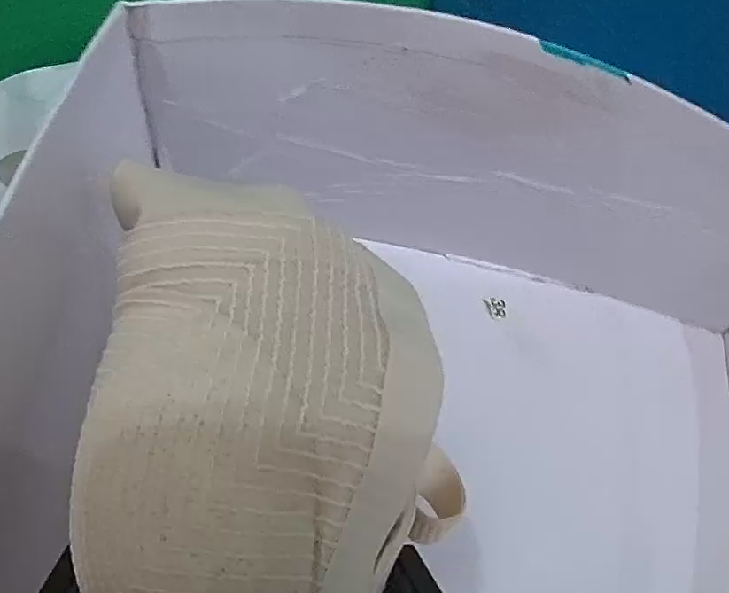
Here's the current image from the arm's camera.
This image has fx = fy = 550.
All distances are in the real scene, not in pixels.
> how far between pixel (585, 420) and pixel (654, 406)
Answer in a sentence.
The 3D distance between pixel (585, 420) and pixel (654, 406) comes to 4.4 centimeters.
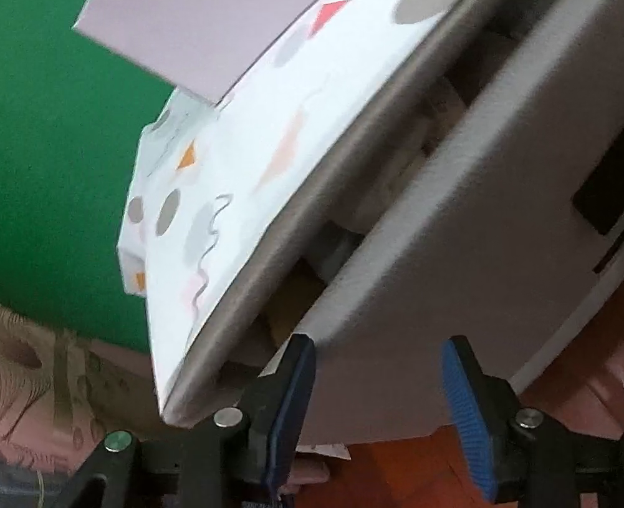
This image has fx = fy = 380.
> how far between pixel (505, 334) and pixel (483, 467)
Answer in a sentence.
The 3D distance between pixel (505, 334) and pixel (483, 467) comes to 15.7 centimeters.
